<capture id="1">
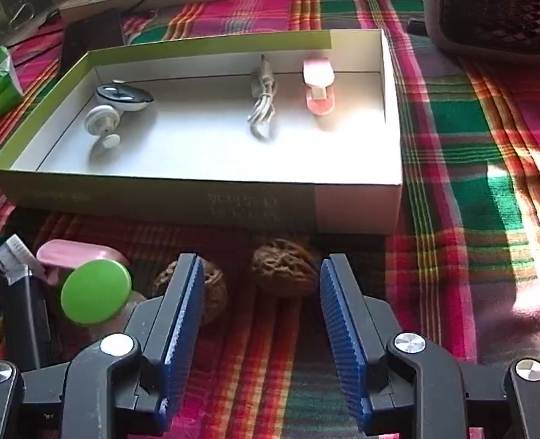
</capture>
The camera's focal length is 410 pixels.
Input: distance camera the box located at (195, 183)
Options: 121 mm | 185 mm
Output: 185 mm
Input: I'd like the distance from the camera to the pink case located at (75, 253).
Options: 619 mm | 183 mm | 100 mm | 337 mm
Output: 183 mm
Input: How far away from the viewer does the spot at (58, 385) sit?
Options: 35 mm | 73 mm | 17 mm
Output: 73 mm
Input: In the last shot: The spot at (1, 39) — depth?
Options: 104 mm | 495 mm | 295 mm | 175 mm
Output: 495 mm
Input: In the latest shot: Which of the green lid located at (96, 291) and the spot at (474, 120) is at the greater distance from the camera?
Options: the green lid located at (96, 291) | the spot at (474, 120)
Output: the spot at (474, 120)
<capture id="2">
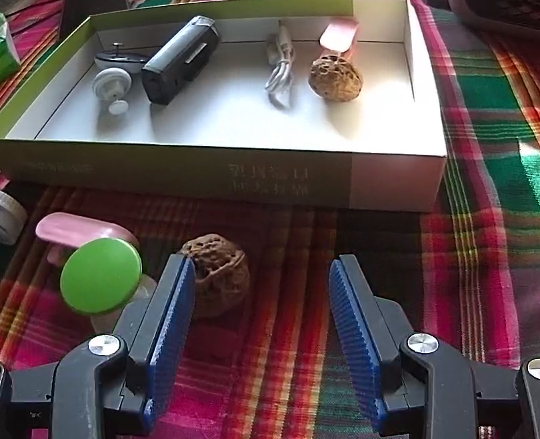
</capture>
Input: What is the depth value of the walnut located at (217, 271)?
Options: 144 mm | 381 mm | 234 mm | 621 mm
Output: 144 mm
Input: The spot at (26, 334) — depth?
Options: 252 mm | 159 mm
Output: 159 mm
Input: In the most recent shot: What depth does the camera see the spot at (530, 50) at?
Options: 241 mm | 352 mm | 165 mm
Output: 241 mm
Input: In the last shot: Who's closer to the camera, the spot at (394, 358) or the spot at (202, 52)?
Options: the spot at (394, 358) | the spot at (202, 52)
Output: the spot at (394, 358)
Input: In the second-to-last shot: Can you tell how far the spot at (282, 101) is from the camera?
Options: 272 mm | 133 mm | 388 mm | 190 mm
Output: 272 mm
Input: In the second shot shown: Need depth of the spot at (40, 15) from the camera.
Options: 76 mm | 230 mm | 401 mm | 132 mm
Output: 401 mm
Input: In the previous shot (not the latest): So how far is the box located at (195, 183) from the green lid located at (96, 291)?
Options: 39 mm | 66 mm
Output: 66 mm
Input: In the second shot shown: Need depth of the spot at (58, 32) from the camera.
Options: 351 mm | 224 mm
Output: 351 mm
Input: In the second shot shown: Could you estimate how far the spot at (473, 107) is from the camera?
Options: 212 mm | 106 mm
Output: 212 mm
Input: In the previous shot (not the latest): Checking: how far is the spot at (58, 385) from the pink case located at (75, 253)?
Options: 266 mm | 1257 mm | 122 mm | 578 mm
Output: 122 mm
